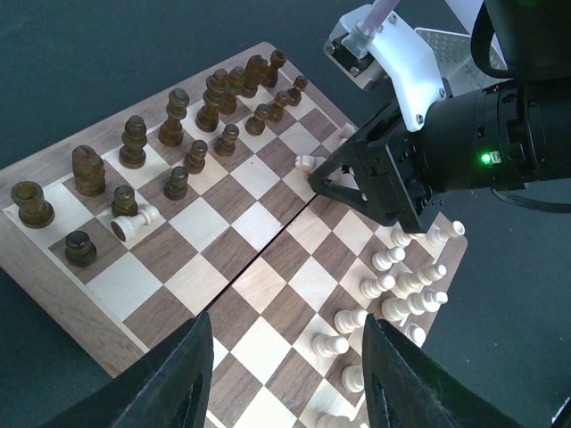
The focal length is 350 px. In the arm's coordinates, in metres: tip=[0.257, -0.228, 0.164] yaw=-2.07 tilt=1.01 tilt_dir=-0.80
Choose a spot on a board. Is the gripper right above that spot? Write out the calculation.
Board: at (270, 382)
Spot straight below the gripper: (194, 370)
Offset right in the picture ≈ 0.047 m
Offset up in the picture ≈ -0.005 m
Picture right, in the arm's axes = (cos(yaw), sin(yaw)) = (cos(-2.07), sin(-2.07)) = (-0.479, -0.878)
Picture up, in the arm's axes = (-sin(yaw), cos(yaw)) = (0.878, -0.479)
Move = offset right × picture right + offset up × picture up = 0.047 × (-0.479, -0.878) + (-0.005) × (0.878, -0.479) = (-0.027, -0.039) m
New position = tip + move = (0.257, -0.228) + (-0.027, -0.039) = (0.230, -0.267) m
Distance to move = √((-0.027)² + (-0.039)²) = 0.047 m
Lined up (within 0.02 m)? 0.047 ≥ 0.02, so no
